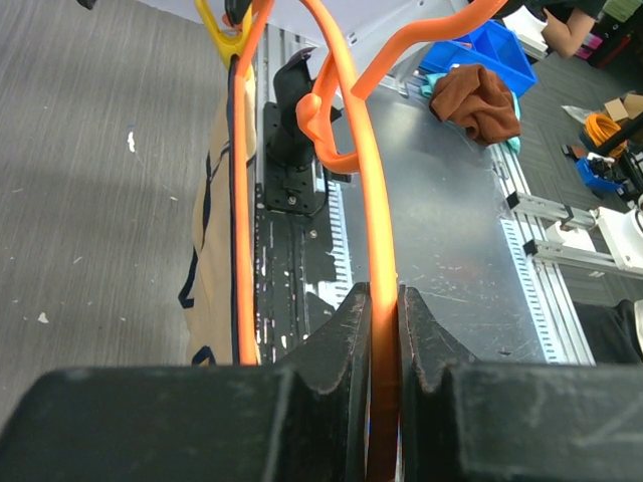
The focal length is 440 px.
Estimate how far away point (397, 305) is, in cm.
12.4
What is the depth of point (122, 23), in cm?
61.5
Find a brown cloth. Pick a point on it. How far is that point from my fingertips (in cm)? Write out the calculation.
Where the fingertips would meet: pixel (380, 295), depth ≈ 14.9 cm
Brown cloth: pixel (471, 102), depth ≈ 87.4 cm
Forward = object depth − fingertip depth = 87.4 − 14.9 = 72.5 cm
Right of the fingertips ≈ 17.2 cm
Down from the fingertips ≈ -30.2 cm
Distance = √(forward² + right² + down²) = √(72.5² + 17.2² + (-30.2)²) = 80.4 cm
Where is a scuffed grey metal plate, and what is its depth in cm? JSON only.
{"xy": [445, 191], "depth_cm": 79.3}
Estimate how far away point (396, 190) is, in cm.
72.5
